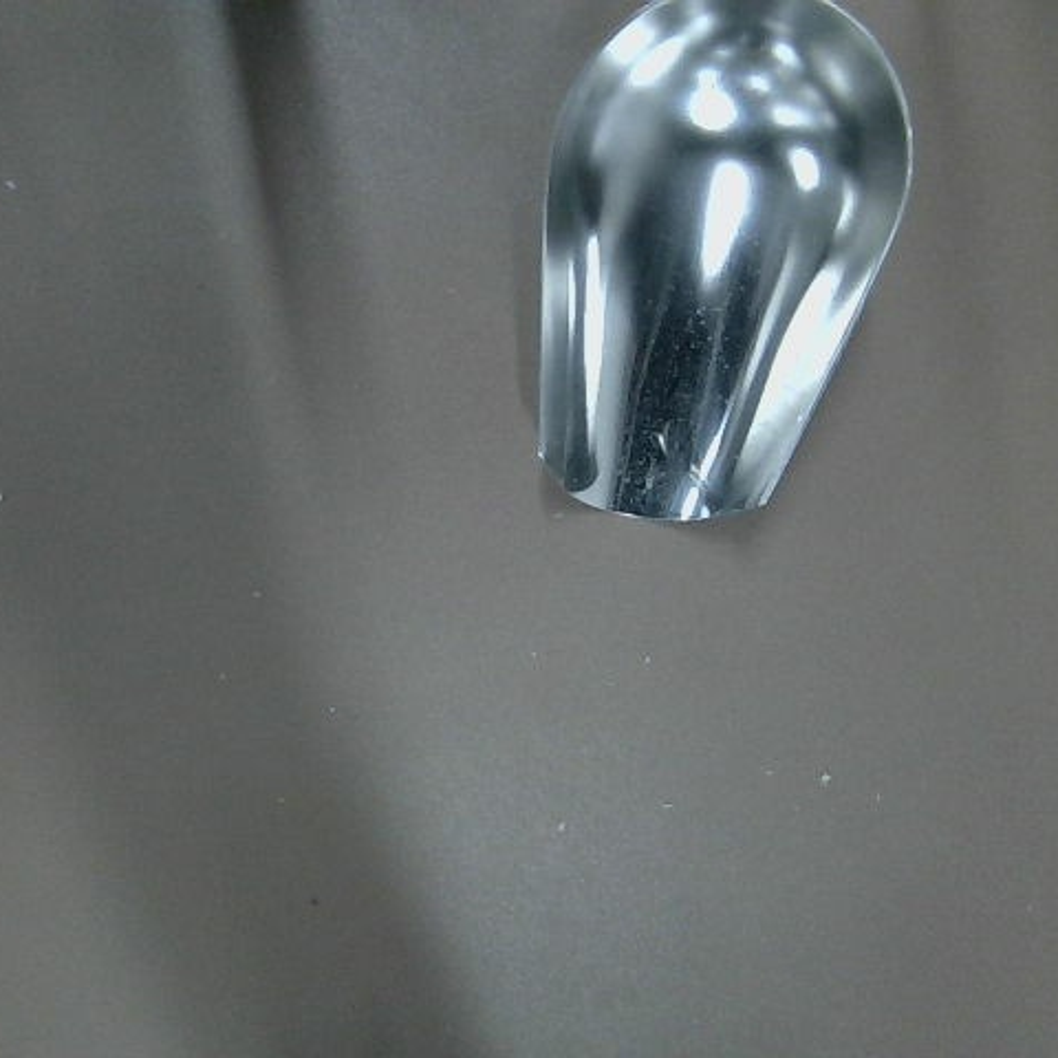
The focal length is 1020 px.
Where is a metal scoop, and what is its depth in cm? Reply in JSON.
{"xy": [724, 203], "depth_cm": 28.3}
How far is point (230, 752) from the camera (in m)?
0.324
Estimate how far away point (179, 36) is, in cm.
30.6
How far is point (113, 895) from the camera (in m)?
0.327
